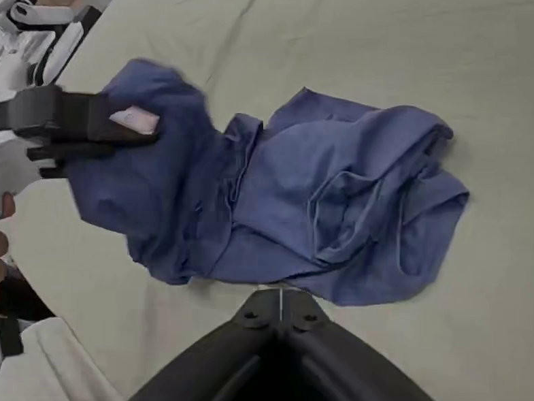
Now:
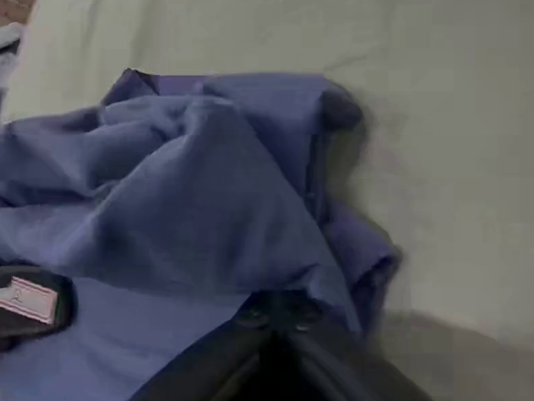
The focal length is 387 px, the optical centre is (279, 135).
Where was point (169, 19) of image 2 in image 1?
[329, 63]
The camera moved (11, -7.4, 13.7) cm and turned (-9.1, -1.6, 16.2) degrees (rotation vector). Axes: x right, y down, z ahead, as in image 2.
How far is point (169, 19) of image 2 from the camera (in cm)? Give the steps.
In image 1: (329, 63)
Lens distortion: too large to triangulate
Depth ~ 25.8 cm
